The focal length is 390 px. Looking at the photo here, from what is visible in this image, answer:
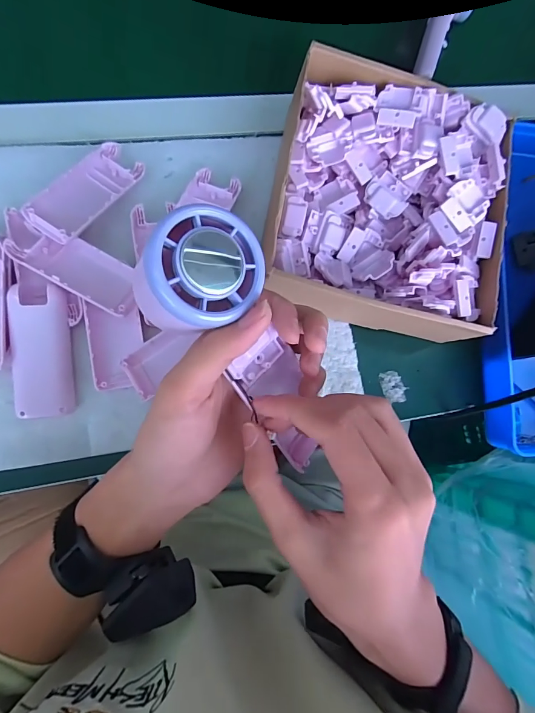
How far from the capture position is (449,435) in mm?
726

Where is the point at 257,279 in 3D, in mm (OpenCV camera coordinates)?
(-5, -37, 187)

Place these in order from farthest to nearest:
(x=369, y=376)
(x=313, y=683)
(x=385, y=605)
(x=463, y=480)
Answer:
(x=463, y=480), (x=369, y=376), (x=313, y=683), (x=385, y=605)

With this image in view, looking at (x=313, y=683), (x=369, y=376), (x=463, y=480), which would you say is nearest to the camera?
(x=313, y=683)

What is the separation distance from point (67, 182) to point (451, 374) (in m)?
0.391

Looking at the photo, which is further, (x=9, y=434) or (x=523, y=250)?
(x=523, y=250)

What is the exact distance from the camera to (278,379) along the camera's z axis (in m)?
0.238

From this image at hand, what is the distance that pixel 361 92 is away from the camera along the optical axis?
32.1cm

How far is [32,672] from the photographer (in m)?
0.252

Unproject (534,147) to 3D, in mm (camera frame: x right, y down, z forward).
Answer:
(272, -212, 394)

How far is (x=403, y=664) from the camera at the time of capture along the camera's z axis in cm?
20.8

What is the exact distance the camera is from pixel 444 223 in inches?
12.84

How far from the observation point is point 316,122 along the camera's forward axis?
1.098 feet

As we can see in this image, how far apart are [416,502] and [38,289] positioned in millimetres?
315

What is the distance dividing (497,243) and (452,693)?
0.322 m

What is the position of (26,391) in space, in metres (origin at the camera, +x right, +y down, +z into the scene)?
(-0.187, 0.028, 0.301)

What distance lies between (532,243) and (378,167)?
18.1 cm

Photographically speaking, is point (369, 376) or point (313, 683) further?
point (369, 376)

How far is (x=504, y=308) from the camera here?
0.353 metres

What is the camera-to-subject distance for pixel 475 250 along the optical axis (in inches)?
13.24

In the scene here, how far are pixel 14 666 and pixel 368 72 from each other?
0.509m

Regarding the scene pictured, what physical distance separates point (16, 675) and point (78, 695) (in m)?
0.065

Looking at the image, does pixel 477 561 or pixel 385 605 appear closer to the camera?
pixel 385 605
